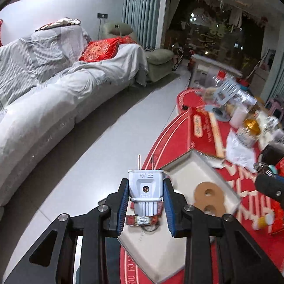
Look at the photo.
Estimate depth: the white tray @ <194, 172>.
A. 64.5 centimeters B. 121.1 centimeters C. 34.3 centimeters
C
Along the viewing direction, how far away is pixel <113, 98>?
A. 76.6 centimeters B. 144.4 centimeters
B
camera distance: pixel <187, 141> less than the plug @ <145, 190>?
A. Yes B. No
B
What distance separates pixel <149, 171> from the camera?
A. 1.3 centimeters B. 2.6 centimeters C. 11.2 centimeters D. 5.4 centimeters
C
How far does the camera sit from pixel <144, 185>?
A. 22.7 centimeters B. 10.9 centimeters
B
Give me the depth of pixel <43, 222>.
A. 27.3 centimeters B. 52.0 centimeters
B
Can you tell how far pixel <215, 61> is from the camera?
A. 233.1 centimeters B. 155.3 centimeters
B
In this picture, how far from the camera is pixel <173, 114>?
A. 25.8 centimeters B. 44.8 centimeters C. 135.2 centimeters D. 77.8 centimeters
C
